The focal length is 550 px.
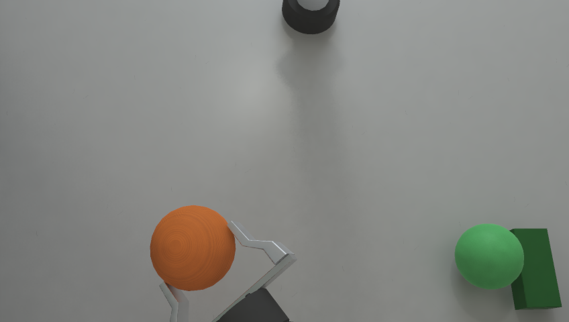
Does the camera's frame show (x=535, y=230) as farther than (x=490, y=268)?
Yes

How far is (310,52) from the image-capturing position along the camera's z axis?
2.381 ft

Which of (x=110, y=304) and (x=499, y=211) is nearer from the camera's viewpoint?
(x=110, y=304)

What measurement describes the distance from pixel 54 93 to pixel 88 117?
5.4cm

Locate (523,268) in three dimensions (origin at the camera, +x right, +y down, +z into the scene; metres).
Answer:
(0.271, 0.122, 0.624)

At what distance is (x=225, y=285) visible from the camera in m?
0.615

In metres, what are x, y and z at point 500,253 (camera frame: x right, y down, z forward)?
(0.227, 0.097, 0.582)

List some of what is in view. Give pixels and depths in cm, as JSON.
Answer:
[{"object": "ball", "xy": [489, 256], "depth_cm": 58.3}, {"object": "block", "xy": [535, 272], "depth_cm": 62.4}]

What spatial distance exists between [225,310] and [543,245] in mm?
390

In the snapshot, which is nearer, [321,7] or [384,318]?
[384,318]

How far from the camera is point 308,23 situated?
27.88 inches

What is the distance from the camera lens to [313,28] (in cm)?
71.8

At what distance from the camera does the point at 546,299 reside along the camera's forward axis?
614 mm

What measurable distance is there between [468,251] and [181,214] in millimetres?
319

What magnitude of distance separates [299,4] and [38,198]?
15.50 inches

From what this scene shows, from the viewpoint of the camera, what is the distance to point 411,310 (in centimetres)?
62.5

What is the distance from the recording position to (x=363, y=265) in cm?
63.7

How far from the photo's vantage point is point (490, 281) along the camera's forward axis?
589 mm
